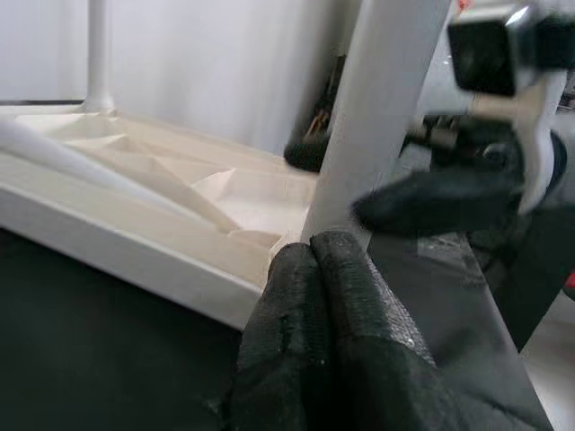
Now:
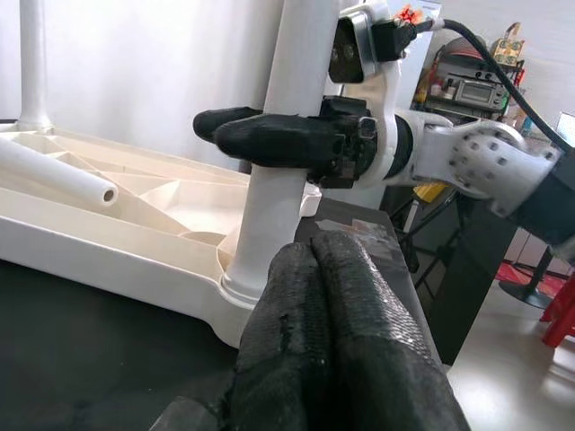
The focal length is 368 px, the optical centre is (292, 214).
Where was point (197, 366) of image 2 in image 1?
hidden
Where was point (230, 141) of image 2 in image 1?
moved
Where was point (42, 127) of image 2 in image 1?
[106, 108]
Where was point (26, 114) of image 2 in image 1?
[92, 96]
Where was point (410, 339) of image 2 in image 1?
on the gripper
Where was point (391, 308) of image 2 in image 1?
on the gripper
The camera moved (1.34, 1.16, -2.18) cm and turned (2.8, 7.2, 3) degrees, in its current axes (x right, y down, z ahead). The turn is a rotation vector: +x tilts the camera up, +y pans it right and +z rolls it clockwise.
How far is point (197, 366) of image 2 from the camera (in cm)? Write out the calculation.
In image 1: hidden, so can't triangulate
Estimated depth ≈ 22.5 cm
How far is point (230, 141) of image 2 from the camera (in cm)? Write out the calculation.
In image 1: it moved, so can't triangulate
Estimated depth ≈ 19.5 cm
